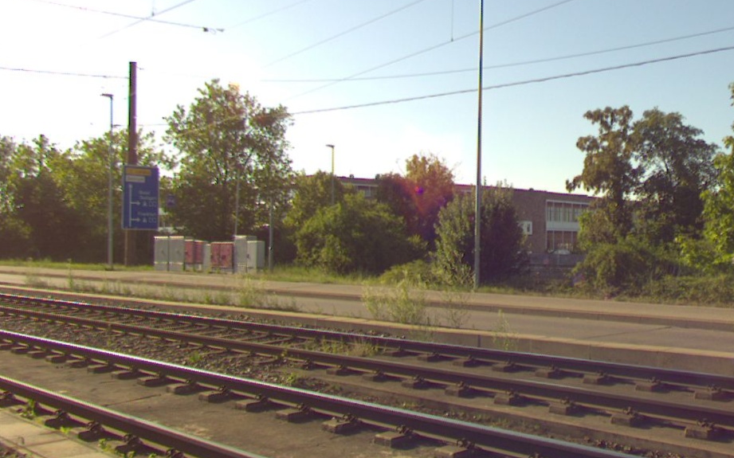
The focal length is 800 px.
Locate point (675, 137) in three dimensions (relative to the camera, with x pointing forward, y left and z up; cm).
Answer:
(4215, -1707, 497)

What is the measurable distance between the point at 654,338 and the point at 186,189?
51843 mm

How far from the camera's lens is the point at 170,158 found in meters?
63.2

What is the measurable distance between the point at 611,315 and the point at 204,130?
176ft

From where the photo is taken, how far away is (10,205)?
85.4m

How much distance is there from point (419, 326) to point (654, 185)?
30.5 metres

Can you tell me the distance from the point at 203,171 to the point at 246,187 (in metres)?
3.36

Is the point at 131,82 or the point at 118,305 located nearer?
the point at 118,305

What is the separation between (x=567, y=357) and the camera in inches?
400

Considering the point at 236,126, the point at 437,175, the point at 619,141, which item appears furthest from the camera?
the point at 236,126

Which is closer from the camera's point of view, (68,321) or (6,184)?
(68,321)

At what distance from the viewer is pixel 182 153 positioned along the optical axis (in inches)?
2476

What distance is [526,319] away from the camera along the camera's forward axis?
1708 cm

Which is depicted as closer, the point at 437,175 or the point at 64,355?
the point at 64,355

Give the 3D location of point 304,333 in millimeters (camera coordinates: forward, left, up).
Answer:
(14062, 1045, -1755)

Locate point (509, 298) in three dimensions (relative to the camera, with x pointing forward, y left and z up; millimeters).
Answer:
(20501, -3724, -1776)

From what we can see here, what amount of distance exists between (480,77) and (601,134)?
2313 cm

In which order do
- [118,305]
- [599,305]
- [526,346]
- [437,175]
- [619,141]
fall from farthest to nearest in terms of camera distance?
1. [437,175]
2. [619,141]
3. [118,305]
4. [599,305]
5. [526,346]

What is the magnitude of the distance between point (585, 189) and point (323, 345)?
107 ft

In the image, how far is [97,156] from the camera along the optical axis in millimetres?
69004

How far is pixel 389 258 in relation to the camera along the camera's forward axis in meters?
32.2

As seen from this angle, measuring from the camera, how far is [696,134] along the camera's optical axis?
4173 cm

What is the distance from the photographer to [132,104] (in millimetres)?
46230
